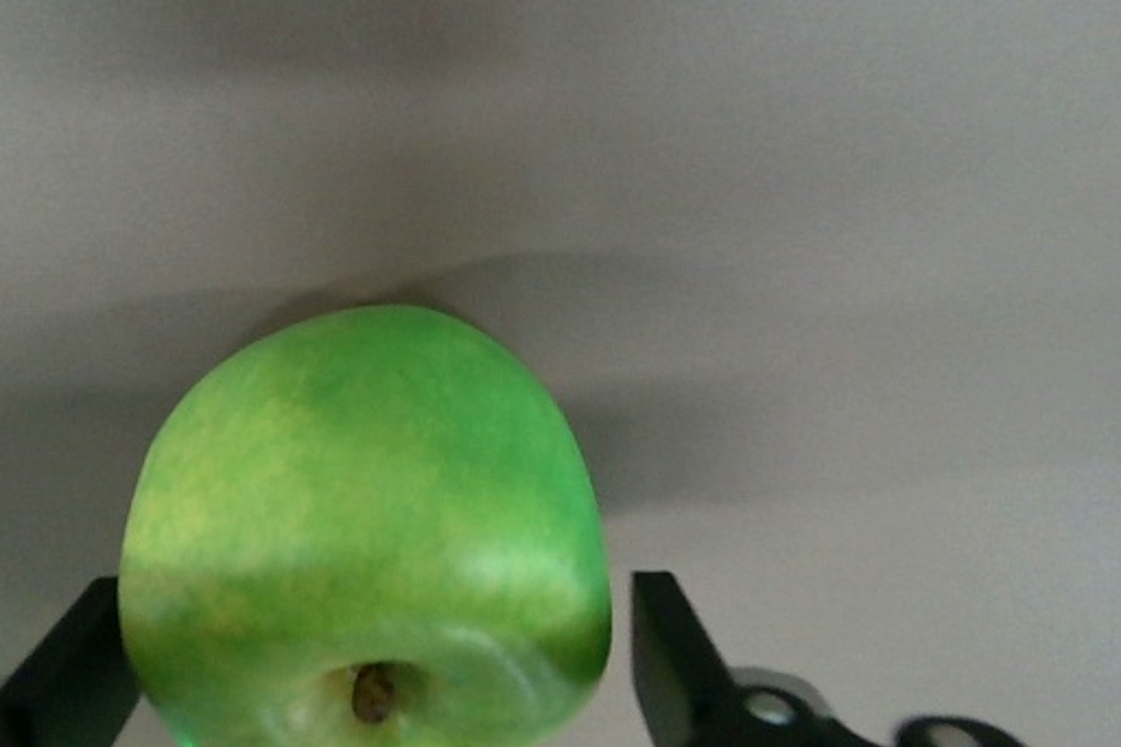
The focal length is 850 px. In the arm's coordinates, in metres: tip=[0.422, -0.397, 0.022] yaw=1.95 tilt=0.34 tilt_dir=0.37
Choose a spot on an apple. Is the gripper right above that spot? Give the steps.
Apple: pixel (370, 551)
Spot straight below the gripper: (386, 590)
Offset right in the image ≈ 0.002 m
Offset up in the image ≈ 0.045 m
Image right, in the arm's axes = (cos(yaw), sin(yaw)) = (cos(1.95), sin(1.95)) = (-0.370, 0.929)
Image up, in the arm's axes = (-sin(yaw), cos(yaw)) = (-0.929, -0.370)
Move = offset right × image right + offset up × image up = 0.002 × (-0.370, 0.929) + 0.045 × (-0.929, -0.370) = (-0.043, -0.015) m
New position = tip + move = (0.422, -0.397) + (-0.043, -0.015) = (0.379, -0.412) m
Distance to move = √((-0.043)² + (-0.015)²) = 0.046 m
Lined up (within 0.02 m)? 0.046 ≥ 0.02, so no
